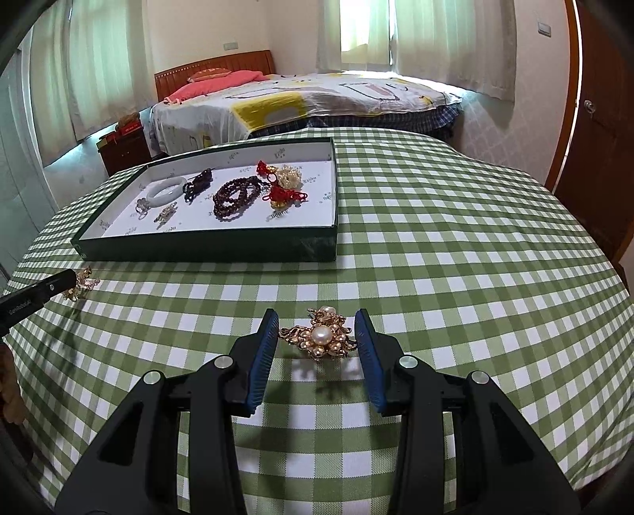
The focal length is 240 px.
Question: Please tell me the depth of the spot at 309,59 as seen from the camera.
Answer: 1828 millimeters

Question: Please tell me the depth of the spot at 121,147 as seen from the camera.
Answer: 1426 millimeters

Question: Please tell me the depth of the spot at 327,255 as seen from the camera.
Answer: 186 millimeters

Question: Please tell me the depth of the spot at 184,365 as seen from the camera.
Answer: 131 millimeters

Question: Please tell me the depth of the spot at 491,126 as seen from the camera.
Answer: 1088 millimeters

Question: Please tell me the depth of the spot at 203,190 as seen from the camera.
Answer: 296 millimeters

